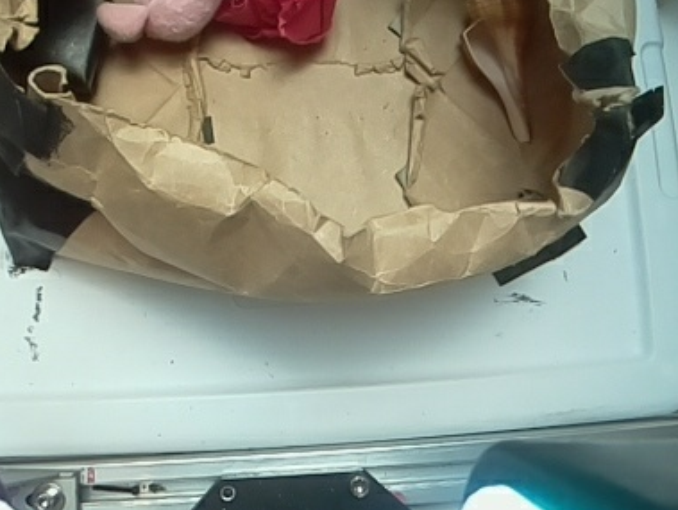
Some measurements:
Less than 0.7 m from the camera: is that where point (237, 70) is? Yes or no? yes
Can you tell how far point (483, 138) is from the camera? Tell me briefly. It's about 0.319 m away.
Looking at this photo, what's the depth of point (478, 115)? Tell me briefly. Roughly 0.320 m.
Does point (8, 262) sit beyond the 0.12 m mark from the camera? Yes or no? yes
